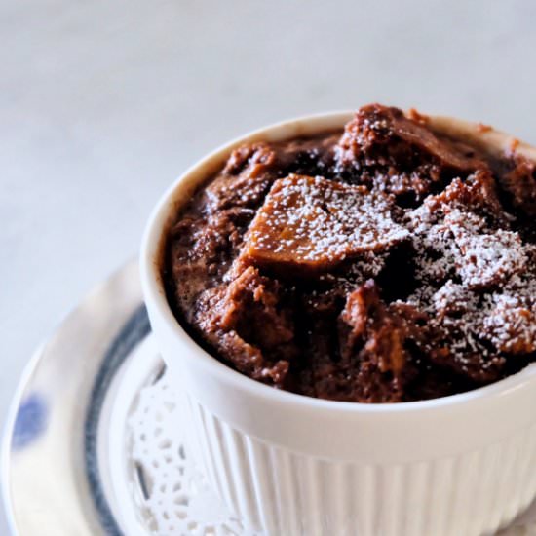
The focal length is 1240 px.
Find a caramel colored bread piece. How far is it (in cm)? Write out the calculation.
Pixel: (318, 225)
Edge pixels: (248, 233), (390, 215)
Size in the image = √((390 − 248)² + (233 − 215)²) = 143 px
True size ≈ 2.9 cm
Distance = focal length × true size / size in the image = 1240 × 2.9 / 143 = 25.1 cm
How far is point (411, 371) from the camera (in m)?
0.231
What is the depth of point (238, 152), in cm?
28.0
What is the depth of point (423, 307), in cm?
23.8
